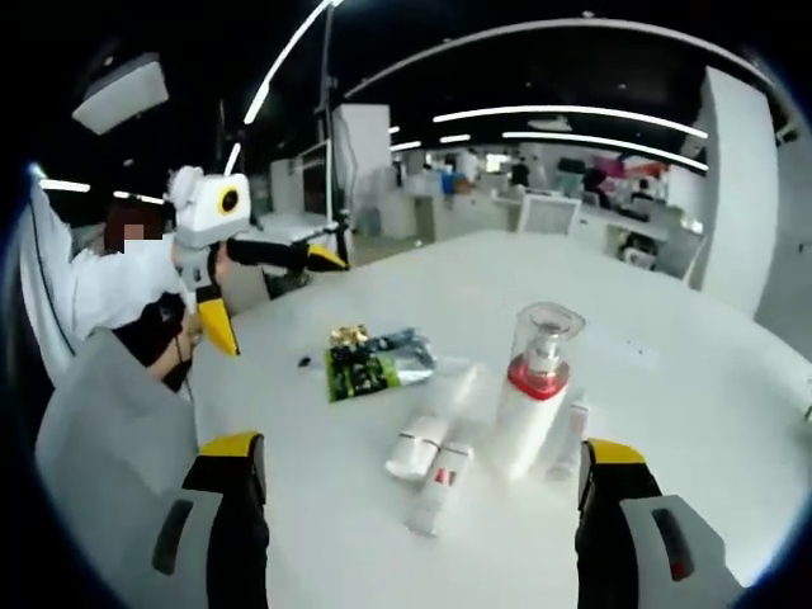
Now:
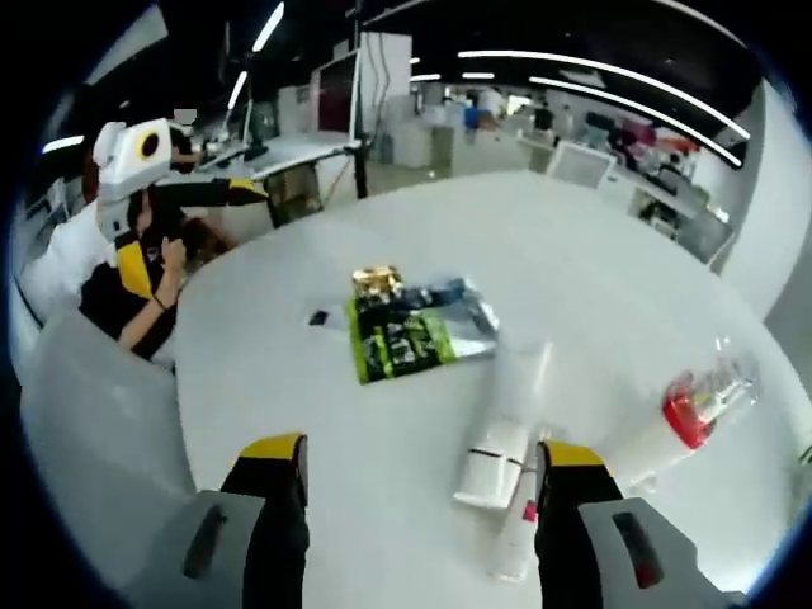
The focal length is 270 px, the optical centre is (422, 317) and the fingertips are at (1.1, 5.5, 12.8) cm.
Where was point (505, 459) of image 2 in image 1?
[420, 440]
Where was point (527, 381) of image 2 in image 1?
[449, 392]
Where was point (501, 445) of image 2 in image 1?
[421, 432]
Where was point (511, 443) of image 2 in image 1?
[430, 431]
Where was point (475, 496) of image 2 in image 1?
[396, 465]
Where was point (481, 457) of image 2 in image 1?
[404, 440]
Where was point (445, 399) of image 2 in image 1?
[391, 409]
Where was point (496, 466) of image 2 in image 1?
[412, 444]
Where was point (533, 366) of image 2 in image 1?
[457, 382]
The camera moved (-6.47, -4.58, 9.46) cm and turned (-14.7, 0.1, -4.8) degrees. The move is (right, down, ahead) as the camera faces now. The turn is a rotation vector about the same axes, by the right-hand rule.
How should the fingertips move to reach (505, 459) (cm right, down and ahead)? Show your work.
In image 1: (420, 440)
Lens distortion: too large to triangulate
Depth ≈ 16.1 cm
Right of the camera ≈ 5.7 cm
Down from the camera ≈ 9.8 cm
From the fingertips = (right, down, depth) − fingertips = (5.7, 9.8, 16.1) − (1.1, 5.5, 12.8) = (4.6, 4.3, 3.3) cm
Between the fingers? no
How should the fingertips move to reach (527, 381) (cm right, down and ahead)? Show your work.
In image 1: (449, 392)
Lens distortion: too large to triangulate
Depth ≈ 22.9 cm
Right of the camera ≈ 9.6 cm
Down from the camera ≈ 5.9 cm
From the fingertips = (right, down, depth) − fingertips = (9.6, 5.9, 22.9) − (1.1, 5.5, 12.8) = (8.5, 0.4, 10.1) cm
Between the fingers? no
